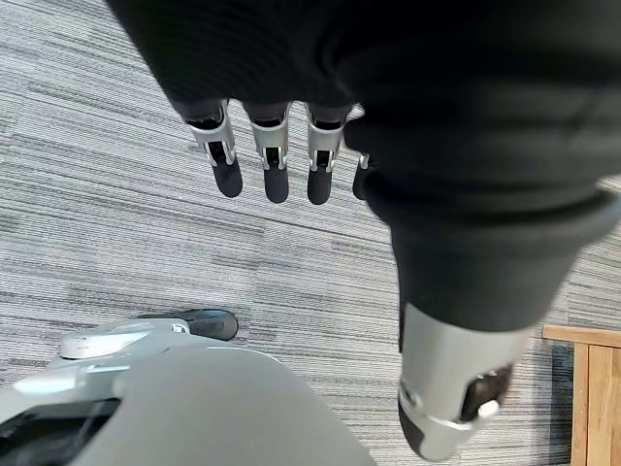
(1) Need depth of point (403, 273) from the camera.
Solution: 7.3 centimetres or so.
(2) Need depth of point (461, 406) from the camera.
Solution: 7.7 centimetres or so.
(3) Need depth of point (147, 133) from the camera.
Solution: 53.5 centimetres or so.
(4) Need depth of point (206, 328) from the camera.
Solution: 50.4 centimetres or so.
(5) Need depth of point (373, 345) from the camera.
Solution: 61.3 centimetres or so.
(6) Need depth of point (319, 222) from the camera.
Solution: 60.1 centimetres or so.
